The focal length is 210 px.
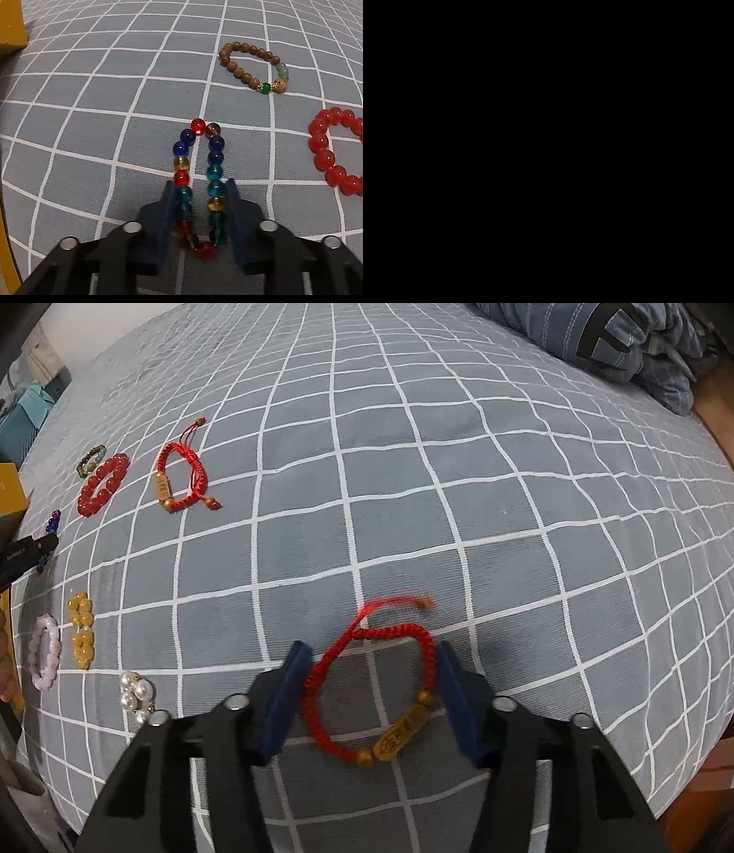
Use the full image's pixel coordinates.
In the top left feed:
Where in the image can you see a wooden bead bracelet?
(253, 67)

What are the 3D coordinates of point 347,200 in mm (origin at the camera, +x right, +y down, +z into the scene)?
(108, 37, 107)

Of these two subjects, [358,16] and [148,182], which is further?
[358,16]

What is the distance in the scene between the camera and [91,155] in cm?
13.2

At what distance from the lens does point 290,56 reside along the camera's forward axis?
173 millimetres

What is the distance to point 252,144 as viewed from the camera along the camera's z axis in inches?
5.12

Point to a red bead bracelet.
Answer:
(345, 151)

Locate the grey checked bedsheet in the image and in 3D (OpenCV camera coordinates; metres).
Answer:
(132, 65), at (-0.043, -0.069, 0.170)

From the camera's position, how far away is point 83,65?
17.4 centimetres

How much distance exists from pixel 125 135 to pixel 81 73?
3.34 inches

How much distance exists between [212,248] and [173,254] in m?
0.021

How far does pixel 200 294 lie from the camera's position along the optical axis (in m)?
0.093

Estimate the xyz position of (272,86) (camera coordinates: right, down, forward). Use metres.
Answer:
(0.070, -0.047, 0.149)

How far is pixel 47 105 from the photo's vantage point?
0.154 meters

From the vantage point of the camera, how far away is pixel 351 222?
0.100m

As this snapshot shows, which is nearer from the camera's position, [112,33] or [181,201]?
[181,201]

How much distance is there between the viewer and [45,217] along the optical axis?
113 mm

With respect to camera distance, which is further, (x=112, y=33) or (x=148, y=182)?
(x=112, y=33)

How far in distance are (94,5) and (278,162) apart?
315mm
